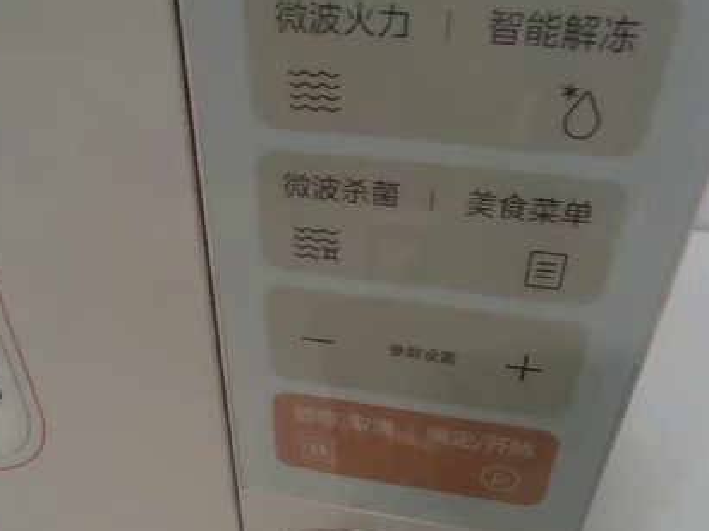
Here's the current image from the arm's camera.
(1) Which one's further back, the orange rectangular key at pixel (409, 451) or the spot at (644, 469)?
Solution: the spot at (644, 469)
